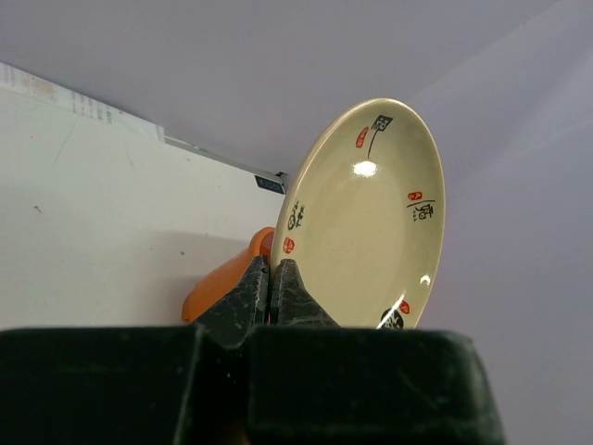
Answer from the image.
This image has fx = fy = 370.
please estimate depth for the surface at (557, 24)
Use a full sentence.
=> Seen from the camera, the surface at (557, 24) lies at a depth of 70.2 centimeters.
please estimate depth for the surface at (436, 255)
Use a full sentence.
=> Seen from the camera, the surface at (436, 255) lies at a depth of 23.9 centimeters.
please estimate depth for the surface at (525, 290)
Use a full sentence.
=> Seen from the camera, the surface at (525, 290) lies at a depth of 69.1 centimeters.
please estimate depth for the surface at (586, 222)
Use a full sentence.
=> Seen from the camera, the surface at (586, 222) lies at a depth of 64.9 centimeters.
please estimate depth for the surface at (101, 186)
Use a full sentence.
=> Seen from the camera, the surface at (101, 186) lies at a depth of 50.5 centimeters.
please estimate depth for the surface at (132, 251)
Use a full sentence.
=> Seen from the camera, the surface at (132, 251) lies at a depth of 49.6 centimeters.
